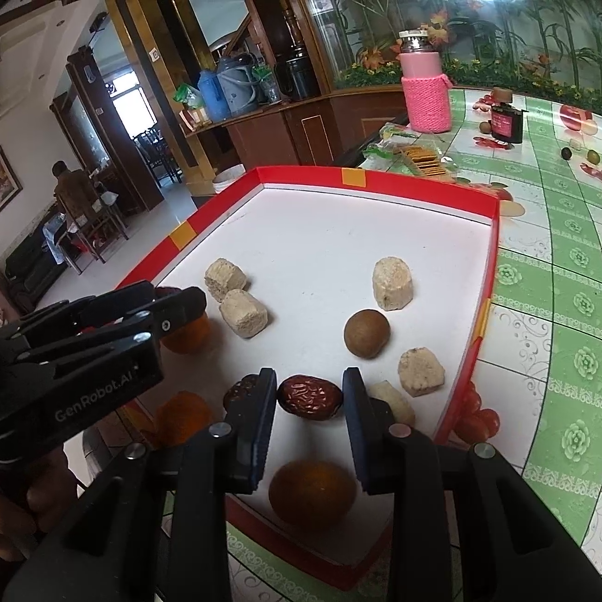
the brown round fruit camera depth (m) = 0.14
